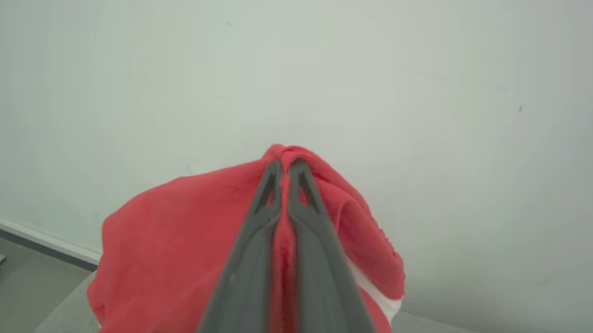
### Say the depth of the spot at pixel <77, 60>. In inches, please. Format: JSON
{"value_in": 15}

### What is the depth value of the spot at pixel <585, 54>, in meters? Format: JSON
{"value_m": 0.32}

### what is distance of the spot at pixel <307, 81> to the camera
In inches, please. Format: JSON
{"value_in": 14}

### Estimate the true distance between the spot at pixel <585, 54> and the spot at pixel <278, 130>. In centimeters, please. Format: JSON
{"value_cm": 36}

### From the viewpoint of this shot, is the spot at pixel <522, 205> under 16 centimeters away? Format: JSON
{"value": false}

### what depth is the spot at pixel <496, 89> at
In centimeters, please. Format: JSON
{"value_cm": 34}

